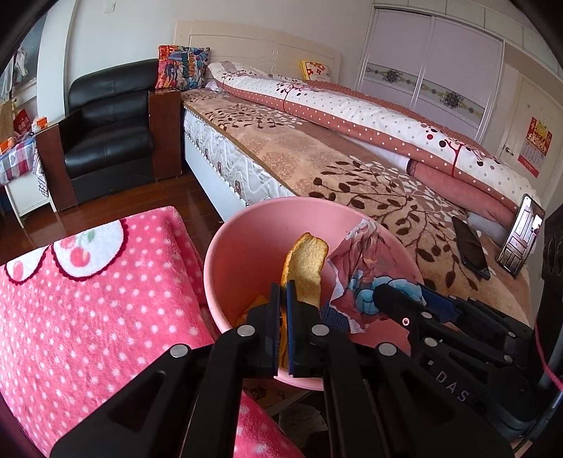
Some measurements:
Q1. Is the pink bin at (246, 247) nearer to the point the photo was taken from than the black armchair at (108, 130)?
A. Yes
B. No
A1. A. Yes

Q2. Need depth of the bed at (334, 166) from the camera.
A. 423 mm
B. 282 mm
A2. A. 423 mm

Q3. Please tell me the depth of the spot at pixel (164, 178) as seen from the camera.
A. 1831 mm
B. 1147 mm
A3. B. 1147 mm

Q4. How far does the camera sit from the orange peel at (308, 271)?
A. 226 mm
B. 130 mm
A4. B. 130 mm

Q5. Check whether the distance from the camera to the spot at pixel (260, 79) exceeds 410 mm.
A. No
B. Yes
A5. B. Yes

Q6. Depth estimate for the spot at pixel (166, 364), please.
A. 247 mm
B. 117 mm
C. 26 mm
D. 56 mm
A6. D. 56 mm

